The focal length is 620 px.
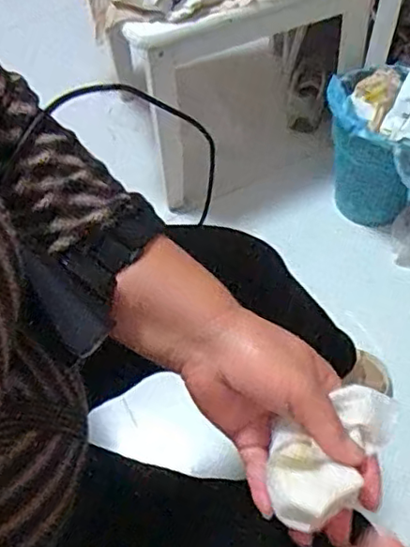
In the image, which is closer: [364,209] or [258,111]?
[364,209]

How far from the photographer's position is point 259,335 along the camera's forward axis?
376mm

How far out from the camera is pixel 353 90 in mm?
1032

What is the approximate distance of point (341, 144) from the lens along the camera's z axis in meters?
1.037

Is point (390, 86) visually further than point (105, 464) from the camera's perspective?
Yes

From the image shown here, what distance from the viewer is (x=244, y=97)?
1.365 m

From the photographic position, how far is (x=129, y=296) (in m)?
0.375

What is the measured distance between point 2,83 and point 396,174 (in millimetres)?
748

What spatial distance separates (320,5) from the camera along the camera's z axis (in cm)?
98.3

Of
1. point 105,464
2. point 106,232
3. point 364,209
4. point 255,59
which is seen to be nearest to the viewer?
point 106,232

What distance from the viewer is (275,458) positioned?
0.369m

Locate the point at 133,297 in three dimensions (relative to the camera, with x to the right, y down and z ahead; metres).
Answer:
(-0.042, 0.015, 0.374)

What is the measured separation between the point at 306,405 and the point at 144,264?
0.130m

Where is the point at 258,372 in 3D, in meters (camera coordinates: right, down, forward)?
(0.032, 0.059, 0.369)

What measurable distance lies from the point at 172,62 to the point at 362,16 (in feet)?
1.096

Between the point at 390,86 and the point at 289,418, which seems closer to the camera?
the point at 289,418

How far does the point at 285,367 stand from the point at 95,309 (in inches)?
4.62

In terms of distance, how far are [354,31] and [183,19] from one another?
339 mm

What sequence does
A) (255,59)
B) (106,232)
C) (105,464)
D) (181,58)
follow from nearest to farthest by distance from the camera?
(106,232) → (105,464) → (181,58) → (255,59)

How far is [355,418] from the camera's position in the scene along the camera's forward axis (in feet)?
1.235

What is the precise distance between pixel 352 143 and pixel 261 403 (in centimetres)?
72.1

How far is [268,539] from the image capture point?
0.463 m

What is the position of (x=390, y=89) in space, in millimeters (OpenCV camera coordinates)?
(312, -309, 1017)
